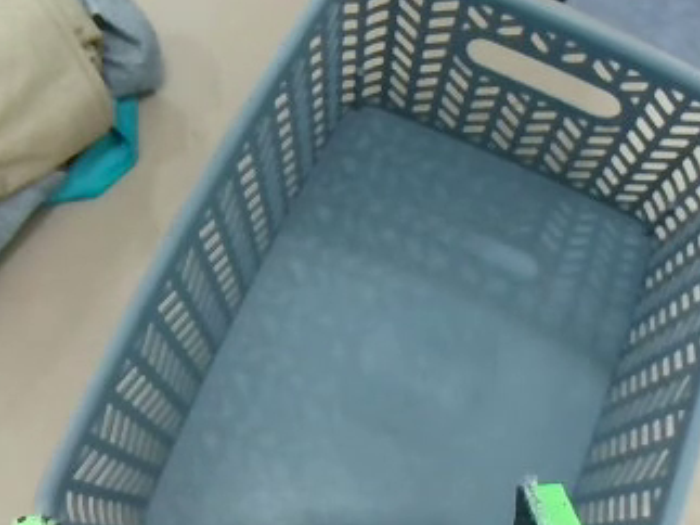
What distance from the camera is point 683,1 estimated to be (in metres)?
1.626

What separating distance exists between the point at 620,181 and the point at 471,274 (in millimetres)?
99

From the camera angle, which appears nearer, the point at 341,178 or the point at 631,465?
the point at 631,465

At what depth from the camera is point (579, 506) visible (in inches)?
14.03

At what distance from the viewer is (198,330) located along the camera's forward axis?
0.357 meters

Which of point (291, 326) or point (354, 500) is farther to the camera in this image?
point (291, 326)

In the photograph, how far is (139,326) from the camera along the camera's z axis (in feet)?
0.939

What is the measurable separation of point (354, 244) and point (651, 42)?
1.394 metres

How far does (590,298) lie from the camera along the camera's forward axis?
41.5 centimetres

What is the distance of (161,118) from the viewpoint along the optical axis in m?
0.456

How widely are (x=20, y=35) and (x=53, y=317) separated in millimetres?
152

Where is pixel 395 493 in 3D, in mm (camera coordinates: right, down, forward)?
(21, 113, 375)

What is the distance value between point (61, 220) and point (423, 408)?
22.8cm

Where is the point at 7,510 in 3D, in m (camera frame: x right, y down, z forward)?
(-0.182, 0.124, 0.371)

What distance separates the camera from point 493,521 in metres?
0.371

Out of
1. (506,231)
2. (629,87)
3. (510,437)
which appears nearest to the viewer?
(629,87)

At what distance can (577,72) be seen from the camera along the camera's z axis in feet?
1.193

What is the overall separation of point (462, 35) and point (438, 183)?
0.303ft

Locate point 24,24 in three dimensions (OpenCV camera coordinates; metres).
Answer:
(-0.176, -0.128, 0.387)

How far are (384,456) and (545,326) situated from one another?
11.1cm

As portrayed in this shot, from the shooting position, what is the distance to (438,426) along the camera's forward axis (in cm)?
38.8

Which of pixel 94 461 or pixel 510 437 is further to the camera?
pixel 510 437

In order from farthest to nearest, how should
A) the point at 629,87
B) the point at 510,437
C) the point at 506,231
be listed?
the point at 506,231
the point at 510,437
the point at 629,87
